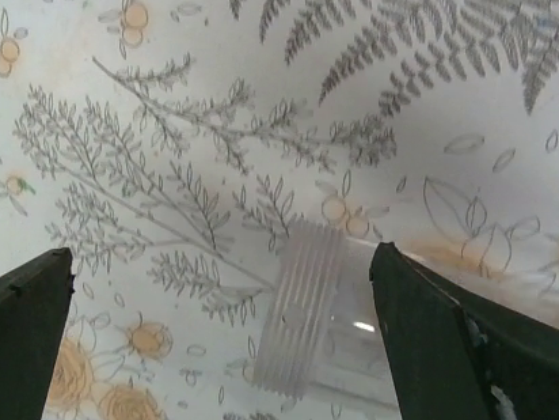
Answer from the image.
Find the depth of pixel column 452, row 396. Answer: 10.1 cm
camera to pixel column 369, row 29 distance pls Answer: 18.3 cm
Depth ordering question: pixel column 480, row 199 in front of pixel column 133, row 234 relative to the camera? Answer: yep
